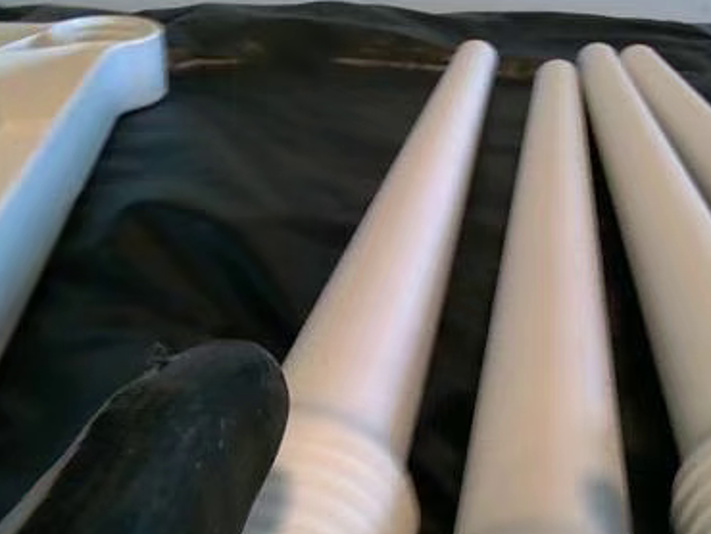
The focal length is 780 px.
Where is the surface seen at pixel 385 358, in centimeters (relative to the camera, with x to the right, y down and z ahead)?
(0.7, 2.1, 17.9)

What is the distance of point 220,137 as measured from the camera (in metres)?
0.362

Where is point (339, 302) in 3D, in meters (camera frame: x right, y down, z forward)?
(-0.004, 0.009, 0.202)

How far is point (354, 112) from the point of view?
39.8 cm

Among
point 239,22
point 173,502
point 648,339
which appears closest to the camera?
point 173,502

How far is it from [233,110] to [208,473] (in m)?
0.338

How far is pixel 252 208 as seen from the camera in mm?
301

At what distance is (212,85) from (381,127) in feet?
0.343

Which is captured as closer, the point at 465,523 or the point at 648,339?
the point at 465,523

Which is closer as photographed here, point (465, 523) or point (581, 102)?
point (465, 523)

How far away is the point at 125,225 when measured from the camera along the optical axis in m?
0.287

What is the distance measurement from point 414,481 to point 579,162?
0.569 feet

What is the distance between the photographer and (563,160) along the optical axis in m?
0.300

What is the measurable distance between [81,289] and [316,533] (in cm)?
15.1

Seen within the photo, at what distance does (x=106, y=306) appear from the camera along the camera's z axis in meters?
0.245

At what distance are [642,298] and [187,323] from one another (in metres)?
0.138

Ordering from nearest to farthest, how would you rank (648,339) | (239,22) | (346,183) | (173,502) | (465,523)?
1. (173,502)
2. (465,523)
3. (648,339)
4. (346,183)
5. (239,22)

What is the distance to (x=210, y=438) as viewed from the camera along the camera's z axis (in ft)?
0.253

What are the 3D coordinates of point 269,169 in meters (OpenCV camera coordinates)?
(-0.034, -0.040, 0.331)

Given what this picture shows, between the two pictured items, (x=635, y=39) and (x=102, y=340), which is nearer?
(x=102, y=340)

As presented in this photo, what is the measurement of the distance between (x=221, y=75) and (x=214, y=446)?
0.390 metres

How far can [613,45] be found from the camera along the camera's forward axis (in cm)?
52.2

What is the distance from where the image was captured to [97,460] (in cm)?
6.9
